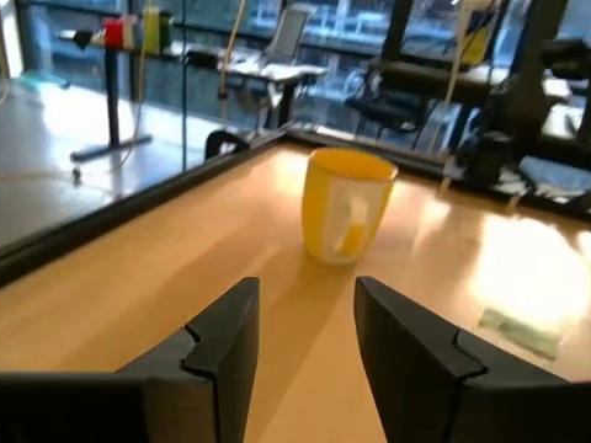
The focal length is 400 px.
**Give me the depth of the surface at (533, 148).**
about 37.6 in

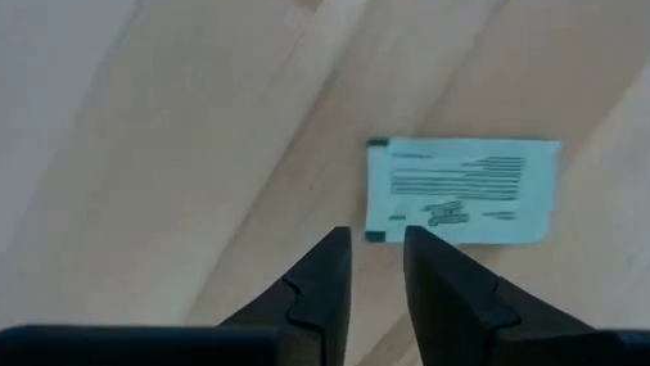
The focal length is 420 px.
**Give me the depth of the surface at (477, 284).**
about 2.9 in

